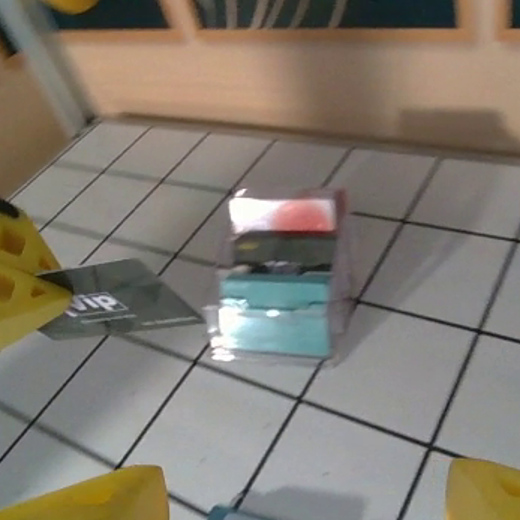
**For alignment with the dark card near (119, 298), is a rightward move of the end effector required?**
No.

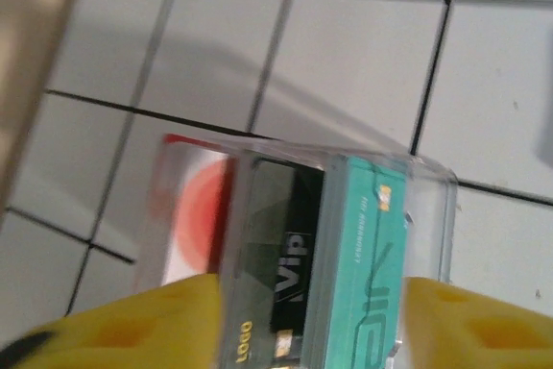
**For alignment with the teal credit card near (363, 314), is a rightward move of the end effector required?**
Yes.

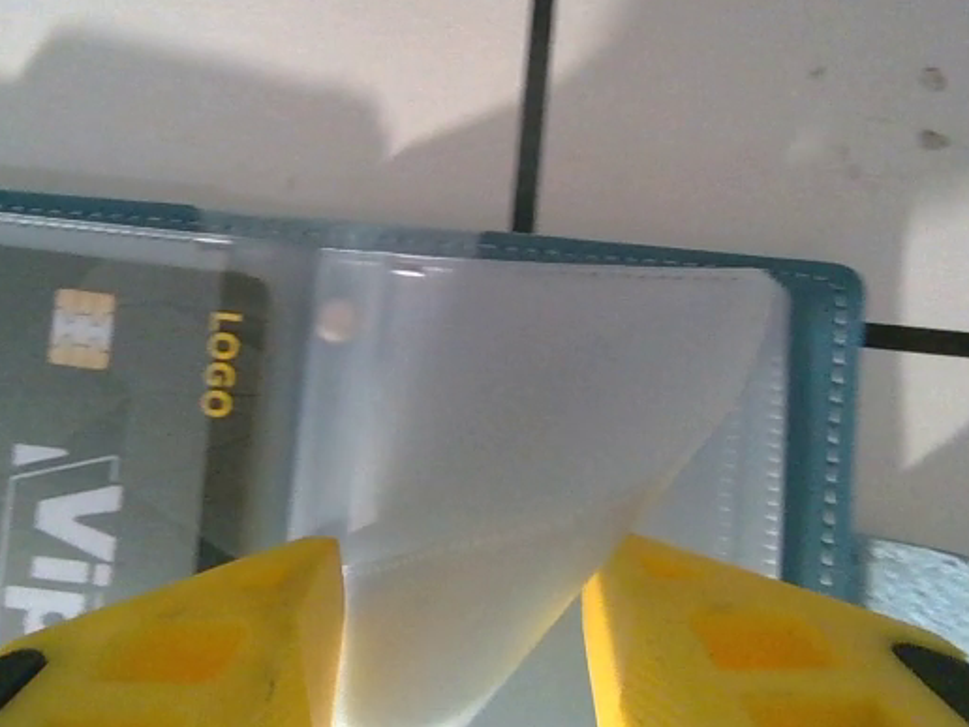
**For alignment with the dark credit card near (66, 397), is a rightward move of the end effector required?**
No.

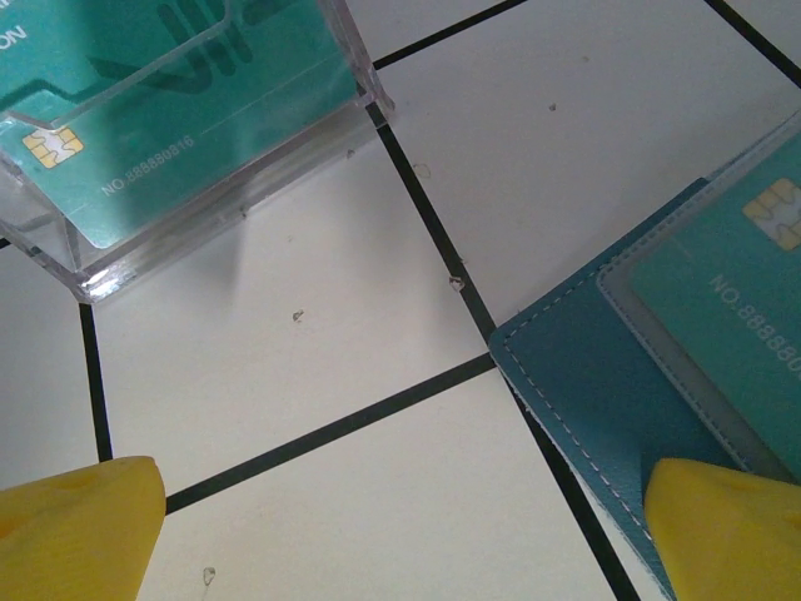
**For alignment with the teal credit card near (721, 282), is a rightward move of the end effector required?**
Yes.

